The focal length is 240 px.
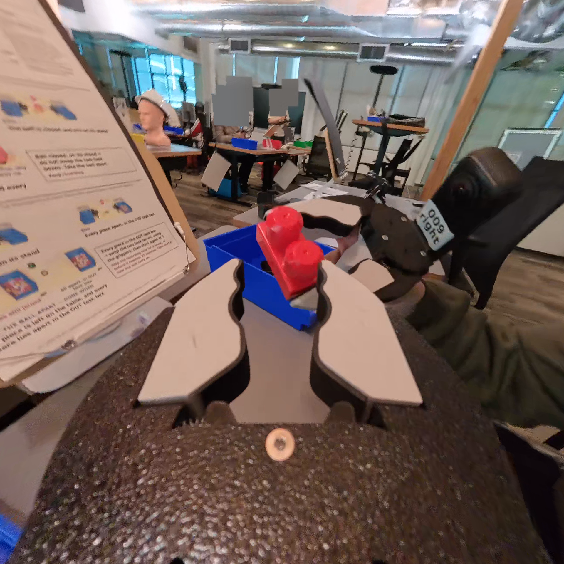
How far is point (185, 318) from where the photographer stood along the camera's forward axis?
0.09m

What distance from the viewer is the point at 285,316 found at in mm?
475

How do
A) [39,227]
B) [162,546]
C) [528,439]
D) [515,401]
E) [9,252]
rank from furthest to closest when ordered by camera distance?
[528,439], [515,401], [39,227], [9,252], [162,546]

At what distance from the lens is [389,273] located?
0.20m

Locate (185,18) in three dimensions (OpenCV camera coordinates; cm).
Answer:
(-204.2, -555.6, 499.3)

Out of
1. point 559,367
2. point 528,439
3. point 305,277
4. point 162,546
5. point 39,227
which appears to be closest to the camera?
point 162,546

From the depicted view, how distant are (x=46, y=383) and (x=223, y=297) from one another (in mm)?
399

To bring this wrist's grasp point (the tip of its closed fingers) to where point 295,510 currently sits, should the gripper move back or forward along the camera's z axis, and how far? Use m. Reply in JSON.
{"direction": "back", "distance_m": 0.102}

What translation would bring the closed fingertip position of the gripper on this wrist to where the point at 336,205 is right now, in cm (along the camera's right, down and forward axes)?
(5.1, -6.0, 7.6)

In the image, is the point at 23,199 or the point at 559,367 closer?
the point at 23,199

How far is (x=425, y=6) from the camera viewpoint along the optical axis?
148.72 inches

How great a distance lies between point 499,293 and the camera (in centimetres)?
220.9

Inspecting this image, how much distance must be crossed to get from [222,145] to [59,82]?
3.23 m

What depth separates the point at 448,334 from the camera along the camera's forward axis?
31.3cm

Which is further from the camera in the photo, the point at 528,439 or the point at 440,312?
the point at 528,439

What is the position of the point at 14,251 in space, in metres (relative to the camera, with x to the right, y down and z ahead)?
(-0.276, -0.031, 0.244)

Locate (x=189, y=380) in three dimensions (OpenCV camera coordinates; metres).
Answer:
(-0.026, 0.027, 0.065)

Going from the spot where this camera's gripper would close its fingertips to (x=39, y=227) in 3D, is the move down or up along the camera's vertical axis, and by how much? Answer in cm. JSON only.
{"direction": "up", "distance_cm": 5.1}

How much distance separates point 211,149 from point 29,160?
3823 millimetres

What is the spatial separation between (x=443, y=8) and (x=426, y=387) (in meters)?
6.06

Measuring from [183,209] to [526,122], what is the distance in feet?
20.36

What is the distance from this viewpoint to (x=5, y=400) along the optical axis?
0.30m

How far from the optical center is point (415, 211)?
1366 millimetres

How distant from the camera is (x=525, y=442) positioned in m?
0.37

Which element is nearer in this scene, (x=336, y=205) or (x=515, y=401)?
(x=336, y=205)

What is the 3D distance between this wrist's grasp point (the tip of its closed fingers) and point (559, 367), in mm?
388

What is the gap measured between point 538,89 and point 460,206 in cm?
677.5
